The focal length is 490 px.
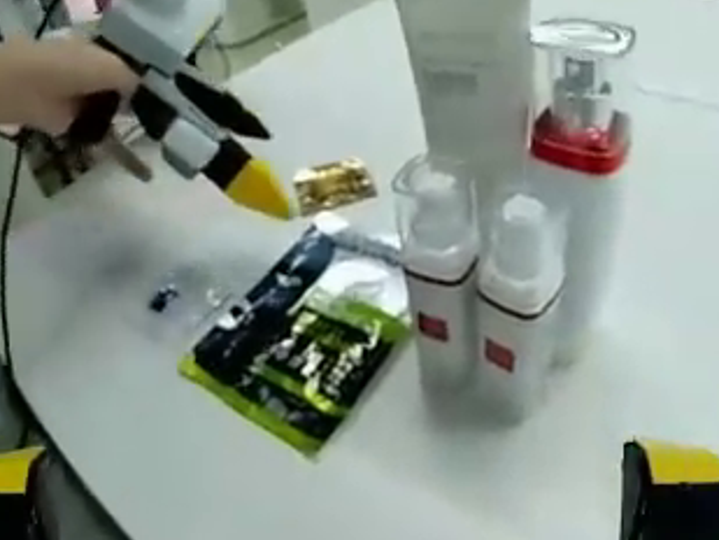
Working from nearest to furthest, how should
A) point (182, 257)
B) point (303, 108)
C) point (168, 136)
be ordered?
point (168, 136), point (182, 257), point (303, 108)

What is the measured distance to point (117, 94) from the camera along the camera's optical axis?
284 millimetres

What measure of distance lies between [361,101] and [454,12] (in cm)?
38.1

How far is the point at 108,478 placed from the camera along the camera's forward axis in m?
0.24

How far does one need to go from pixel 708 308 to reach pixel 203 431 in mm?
306

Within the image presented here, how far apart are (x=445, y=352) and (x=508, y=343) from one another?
42 millimetres

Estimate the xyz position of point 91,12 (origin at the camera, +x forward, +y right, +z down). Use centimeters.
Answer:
(60.5, -41.3, -39.4)

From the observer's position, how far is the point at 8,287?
405 millimetres

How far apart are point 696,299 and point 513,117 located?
0.587 feet

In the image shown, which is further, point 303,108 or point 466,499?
point 303,108

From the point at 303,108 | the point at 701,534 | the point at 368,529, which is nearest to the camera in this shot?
the point at 701,534

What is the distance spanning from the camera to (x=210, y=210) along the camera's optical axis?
42.9 cm

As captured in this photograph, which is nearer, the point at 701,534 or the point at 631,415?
the point at 701,534

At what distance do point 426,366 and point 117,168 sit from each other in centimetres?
48.3

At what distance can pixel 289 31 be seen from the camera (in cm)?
339.9

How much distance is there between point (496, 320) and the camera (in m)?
0.18

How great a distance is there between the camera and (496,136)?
196mm

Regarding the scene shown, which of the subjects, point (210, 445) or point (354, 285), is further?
point (354, 285)

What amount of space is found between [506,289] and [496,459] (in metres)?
0.10

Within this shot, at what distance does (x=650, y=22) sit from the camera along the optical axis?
2.022ft

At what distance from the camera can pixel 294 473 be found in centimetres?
23.1

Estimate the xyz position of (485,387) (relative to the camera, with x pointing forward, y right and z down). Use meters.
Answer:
(0.222, 0.059, 0.055)

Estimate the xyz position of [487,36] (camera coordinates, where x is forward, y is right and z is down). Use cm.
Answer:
(17.0, 5.0, -8.9)
